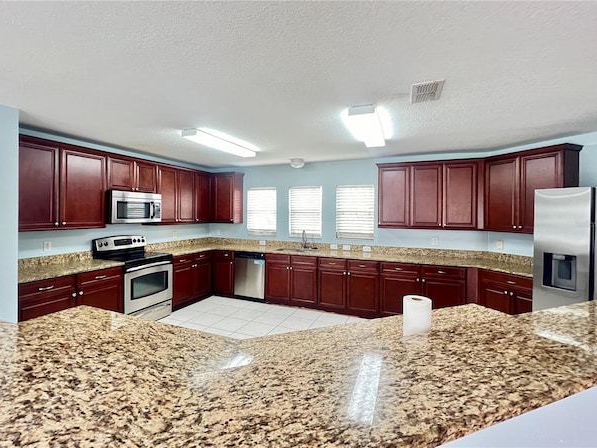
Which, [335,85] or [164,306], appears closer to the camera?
[335,85]

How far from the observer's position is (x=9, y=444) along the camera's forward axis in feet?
1.67

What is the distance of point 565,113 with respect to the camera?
2.79 metres

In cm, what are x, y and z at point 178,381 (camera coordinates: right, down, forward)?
(-32, 42, 81)

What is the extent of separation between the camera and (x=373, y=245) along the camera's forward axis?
5.16m

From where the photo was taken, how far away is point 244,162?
550cm

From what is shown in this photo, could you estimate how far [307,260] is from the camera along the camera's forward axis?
4934 mm

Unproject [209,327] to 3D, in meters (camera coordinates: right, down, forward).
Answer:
(-1.20, 1.39, 4.10)

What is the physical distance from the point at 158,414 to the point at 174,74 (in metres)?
2.03

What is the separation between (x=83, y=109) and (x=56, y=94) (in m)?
0.34

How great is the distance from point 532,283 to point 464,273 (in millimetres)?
760

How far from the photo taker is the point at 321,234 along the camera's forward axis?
18.2ft

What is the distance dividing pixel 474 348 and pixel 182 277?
463 centimetres

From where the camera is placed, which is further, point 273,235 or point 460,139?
point 273,235

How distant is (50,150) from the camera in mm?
3322

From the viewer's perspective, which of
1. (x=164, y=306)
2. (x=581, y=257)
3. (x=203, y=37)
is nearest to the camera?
(x=203, y=37)

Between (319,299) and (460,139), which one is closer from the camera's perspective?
(460,139)

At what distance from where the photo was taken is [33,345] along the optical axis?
1006 mm

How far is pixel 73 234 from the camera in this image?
3910mm

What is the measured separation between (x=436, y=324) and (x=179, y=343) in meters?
1.31

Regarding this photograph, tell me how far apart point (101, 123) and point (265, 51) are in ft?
7.57

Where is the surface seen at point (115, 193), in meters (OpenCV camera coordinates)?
(-2.42, -0.40, 4.01)

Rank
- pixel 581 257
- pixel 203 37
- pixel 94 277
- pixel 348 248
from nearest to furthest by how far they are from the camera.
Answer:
pixel 203 37
pixel 581 257
pixel 94 277
pixel 348 248
